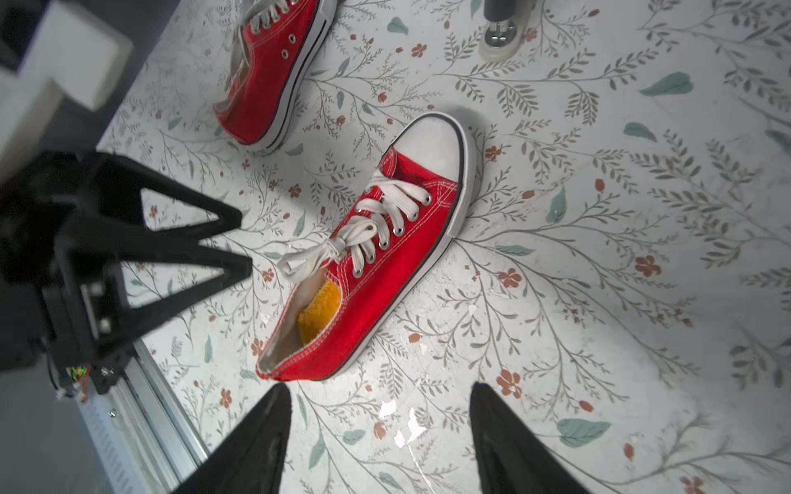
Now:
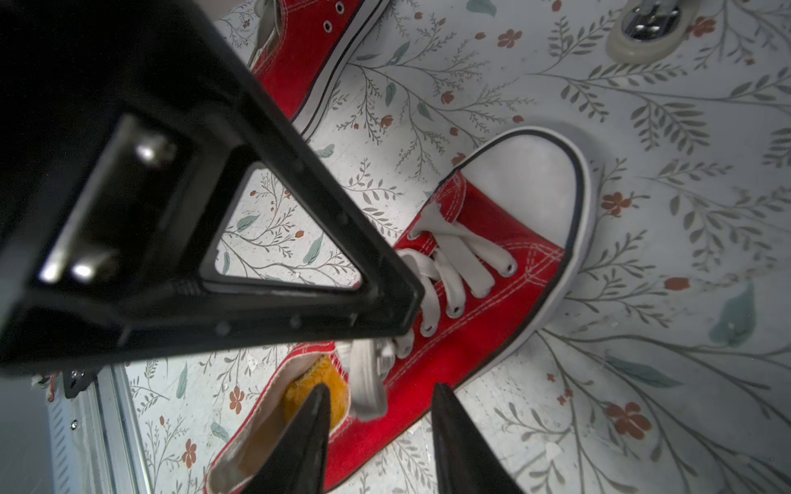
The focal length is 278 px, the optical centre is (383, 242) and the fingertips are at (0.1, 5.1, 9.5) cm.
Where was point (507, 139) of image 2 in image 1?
[417, 122]
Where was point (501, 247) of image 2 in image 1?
[420, 187]
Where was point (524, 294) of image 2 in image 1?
[439, 214]
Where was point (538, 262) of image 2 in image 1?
[443, 192]
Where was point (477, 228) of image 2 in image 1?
[406, 178]
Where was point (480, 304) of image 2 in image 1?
[414, 225]
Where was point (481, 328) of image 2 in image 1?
[417, 241]
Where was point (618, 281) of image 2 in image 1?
[498, 200]
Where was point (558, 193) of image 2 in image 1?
[449, 150]
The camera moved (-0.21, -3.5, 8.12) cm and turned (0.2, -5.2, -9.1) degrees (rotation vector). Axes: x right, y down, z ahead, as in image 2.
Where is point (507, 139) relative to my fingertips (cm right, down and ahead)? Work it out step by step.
Match in image 1: (417, 122)
Lens distortion: small
Without the rotation = (417, 122) rotated by (-0.2, 5.2, 9.1) degrees = (462, 130)
Disparity in x = 462 − 507 = -45 px
Pixels from centre = 462 − 383 = 79 px
Depth = (focal length × move right − pixels from centre × move ahead) / disparity = (278 × (-0.21) − 79 × 8.12) / (-45) = (-58.38 − 641.48) / (-45) = -699.86 / (-45) = 15.6 cm
Right of the camera ≈ 7.0 cm
Down from the camera ≈ -5.3 cm
Offset = (right, down, depth) − fingertips = (7.0, -5.3, 15.6) − (0.1, 5.1, 9.5) = (6.9, -10.4, 6.1) cm
Between the fingers? no
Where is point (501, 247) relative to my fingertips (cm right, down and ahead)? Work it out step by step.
Match in image 1: (420, 187)
Lens distortion: small, but non-square pixels can throw off triangulation
Depth by eye ≈ 13.5 cm
Right of the camera = (x − centre x) × depth / focal length = (501 − 383) × 13.5 / 278 = 5.7 cm
Down from the camera = (y − centre y) × depth / focal length = (247 − 242) × 13.5 / 278 = 0.2 cm
Offset = (right, down, depth) − fingertips = (5.7, 0.2, 13.5) − (0.1, 5.1, 9.5) = (5.6, -4.9, 4.0) cm
Between the fingers? no
